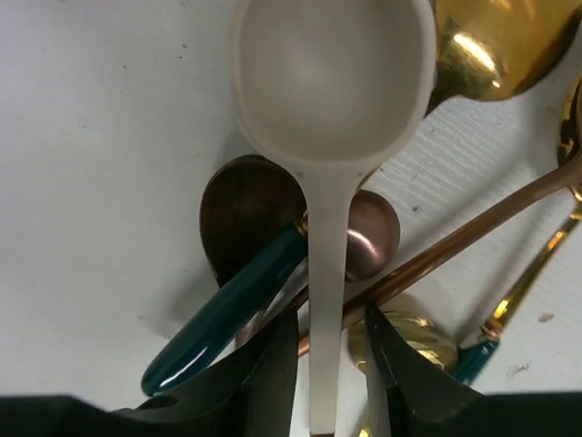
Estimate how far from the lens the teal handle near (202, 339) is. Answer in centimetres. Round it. Its depth is about 14 centimetres.
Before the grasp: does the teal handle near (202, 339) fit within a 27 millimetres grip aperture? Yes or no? yes
